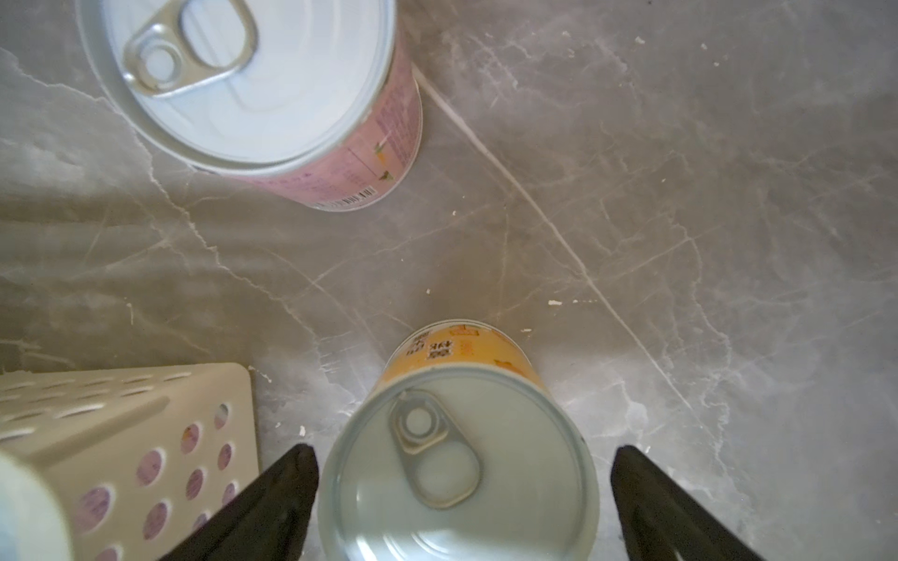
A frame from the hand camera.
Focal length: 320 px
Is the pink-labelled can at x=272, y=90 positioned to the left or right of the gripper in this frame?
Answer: left
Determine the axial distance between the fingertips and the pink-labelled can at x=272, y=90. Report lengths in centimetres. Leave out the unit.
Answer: 3.0
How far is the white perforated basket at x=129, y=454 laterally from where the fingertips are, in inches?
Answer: 3.5 to the left
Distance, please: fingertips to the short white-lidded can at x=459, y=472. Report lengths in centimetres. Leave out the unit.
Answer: 0.7
